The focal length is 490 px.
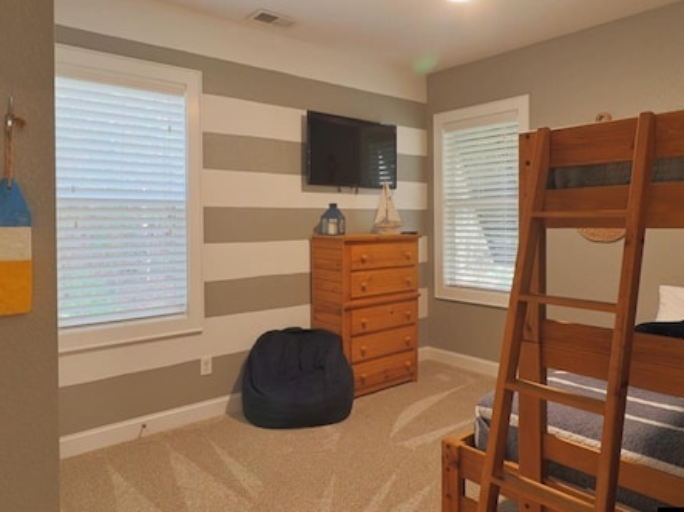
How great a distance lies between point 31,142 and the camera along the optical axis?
4.14 ft

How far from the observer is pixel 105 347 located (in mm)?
2824

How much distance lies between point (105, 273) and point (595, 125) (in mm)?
2571

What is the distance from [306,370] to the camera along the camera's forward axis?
3348mm

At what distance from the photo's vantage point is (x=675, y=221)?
4.31 ft

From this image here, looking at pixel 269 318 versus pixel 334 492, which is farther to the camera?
pixel 269 318

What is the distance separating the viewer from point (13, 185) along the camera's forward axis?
4.05 feet

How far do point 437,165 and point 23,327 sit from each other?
11.9ft

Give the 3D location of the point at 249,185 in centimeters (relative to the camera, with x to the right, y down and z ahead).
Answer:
(-63, -48, 333)

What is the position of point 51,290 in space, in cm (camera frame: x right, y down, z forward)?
(-77, 9, 133)

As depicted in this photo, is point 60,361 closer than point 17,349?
No

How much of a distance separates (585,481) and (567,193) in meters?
0.94

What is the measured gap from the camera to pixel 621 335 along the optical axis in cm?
133

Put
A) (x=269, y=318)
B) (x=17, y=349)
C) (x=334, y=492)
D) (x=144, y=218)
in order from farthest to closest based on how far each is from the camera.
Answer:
(x=269, y=318), (x=144, y=218), (x=334, y=492), (x=17, y=349)

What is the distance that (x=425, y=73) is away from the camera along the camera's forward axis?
4.32 m

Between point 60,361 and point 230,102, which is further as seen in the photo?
point 230,102

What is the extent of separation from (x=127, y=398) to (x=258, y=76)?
87.1 inches

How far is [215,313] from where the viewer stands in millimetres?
3229

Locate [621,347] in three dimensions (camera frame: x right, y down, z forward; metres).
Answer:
(0.75, 0.24, 1.32)

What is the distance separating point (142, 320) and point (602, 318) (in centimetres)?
298

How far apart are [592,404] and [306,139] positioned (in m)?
2.71

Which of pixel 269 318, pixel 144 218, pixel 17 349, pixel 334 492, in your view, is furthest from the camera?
pixel 269 318

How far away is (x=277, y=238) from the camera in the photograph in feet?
11.5
